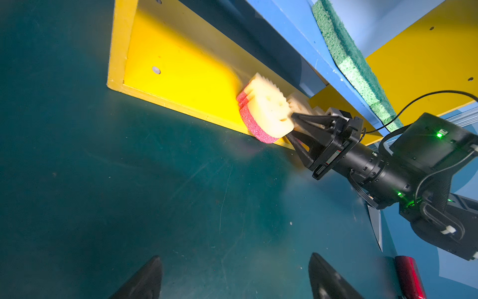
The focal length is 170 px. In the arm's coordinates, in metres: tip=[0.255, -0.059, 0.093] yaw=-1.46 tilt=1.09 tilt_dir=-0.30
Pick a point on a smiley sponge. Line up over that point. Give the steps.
Smiley sponge: at (264, 114)
Where the gripper would land: (177, 261)
Error right in the image ≈ 0.081 m
Error up in the image ≈ 0.174 m
Image right, in the arm's axes = (cos(yaw), sin(yaw)) = (cos(-1.46), sin(-1.46)) = (0.111, -0.994)
Image up, in the arm's axes = (-sin(yaw), cos(yaw)) = (0.994, 0.111)
Move = error right × image right + error up × image up = 0.081 × (0.111, -0.994) + 0.174 × (0.994, 0.111) = (0.182, -0.061) m
New position = tip + move = (0.255, -0.059) + (0.182, -0.061) = (0.437, -0.120) m
Distance to move = √(0.182² + (-0.061)²) = 0.192 m
Lined up before moving (within 0.02 m)? 0.192 ≥ 0.02, so no
